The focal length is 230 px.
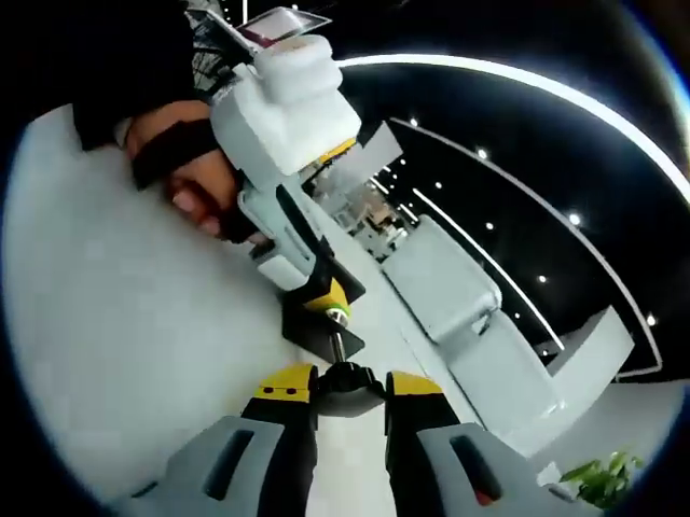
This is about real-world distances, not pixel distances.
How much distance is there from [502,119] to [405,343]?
3093 mm

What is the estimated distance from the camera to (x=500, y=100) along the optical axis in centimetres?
181.2

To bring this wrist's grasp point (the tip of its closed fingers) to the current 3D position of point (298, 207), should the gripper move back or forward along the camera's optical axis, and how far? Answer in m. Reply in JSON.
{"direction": "forward", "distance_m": 0.034}

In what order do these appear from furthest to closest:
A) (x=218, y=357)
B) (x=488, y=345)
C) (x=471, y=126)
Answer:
(x=471, y=126), (x=488, y=345), (x=218, y=357)

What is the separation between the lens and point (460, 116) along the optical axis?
2.650 metres

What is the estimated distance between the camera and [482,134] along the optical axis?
2.548m

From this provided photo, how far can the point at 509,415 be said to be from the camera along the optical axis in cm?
42.5

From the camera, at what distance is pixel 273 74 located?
0.240ft

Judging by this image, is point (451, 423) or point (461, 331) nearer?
point (451, 423)

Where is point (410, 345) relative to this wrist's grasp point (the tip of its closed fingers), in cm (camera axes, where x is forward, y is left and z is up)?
(29.2, -9.9, -11.5)

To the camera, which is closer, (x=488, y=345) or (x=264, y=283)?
(x=264, y=283)

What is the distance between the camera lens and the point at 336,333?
14.1 centimetres

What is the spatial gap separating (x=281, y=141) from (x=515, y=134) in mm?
3205

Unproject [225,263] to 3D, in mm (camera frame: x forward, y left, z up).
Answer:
(138, 88, -3)

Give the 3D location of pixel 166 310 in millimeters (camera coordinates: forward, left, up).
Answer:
(74, 84, -23)

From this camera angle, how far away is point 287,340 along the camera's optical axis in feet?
0.460

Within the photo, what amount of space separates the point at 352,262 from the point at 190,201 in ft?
1.389

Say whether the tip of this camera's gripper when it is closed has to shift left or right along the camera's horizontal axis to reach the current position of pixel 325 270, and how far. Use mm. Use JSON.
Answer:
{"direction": "left", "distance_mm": 32}

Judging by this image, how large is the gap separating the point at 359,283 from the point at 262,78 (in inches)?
6.49

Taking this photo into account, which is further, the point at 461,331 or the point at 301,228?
the point at 461,331

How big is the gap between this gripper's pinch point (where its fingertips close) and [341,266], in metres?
0.075

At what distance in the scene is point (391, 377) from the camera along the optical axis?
0.094 metres

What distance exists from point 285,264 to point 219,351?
6.3 cm

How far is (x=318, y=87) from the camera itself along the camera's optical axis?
0.084m

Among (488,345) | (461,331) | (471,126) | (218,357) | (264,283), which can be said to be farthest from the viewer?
(471,126)

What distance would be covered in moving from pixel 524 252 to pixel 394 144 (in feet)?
12.105

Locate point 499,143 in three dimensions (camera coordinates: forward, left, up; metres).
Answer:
(2.384, -2.012, 1.605)
